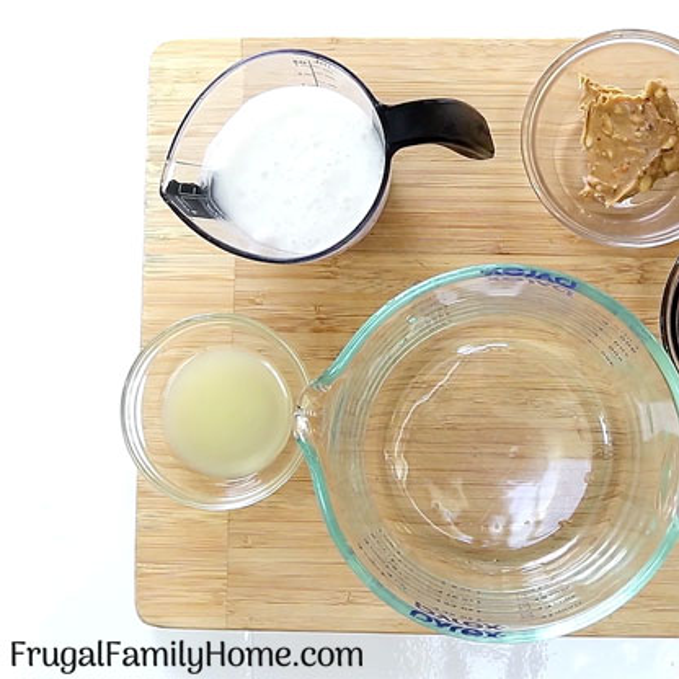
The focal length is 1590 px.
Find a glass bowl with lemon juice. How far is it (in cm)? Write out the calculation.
Pixel: (214, 412)
Endpoints: (208, 508), (221, 314)
Apparent size = √((221 - 208)² + (508 - 314)²) = 194 px
Actual size ≈ 9.5 cm
Distance from the camera = focal length × actual size / apparent size = 1590 × 9.5 / 194 = 77.9 cm
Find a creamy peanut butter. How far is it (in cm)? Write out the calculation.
Pixel: (629, 139)
Endpoints: (614, 204), (650, 80)
Apparent size = √((650 - 614)² + (204 - 80)²) = 129 px
Actual size ≈ 6.1 cm
Distance from the camera = focal length × actual size / apparent size = 1590 × 6.1 / 129 = 75.2 cm
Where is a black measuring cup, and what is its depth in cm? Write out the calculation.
Pixel: (301, 72)
Endpoints: (164, 170), (477, 111)
Apparent size = √((477 - 164)² + (170 - 111)²) = 319 px
Actual size ≈ 14.9 cm
Distance from the camera = focal length × actual size / apparent size = 1590 × 14.9 / 319 = 74.3 cm
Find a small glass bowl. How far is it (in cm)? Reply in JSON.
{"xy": [632, 75], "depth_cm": 77.3}
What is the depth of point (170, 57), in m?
0.769
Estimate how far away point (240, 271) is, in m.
0.766
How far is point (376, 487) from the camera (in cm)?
75.9
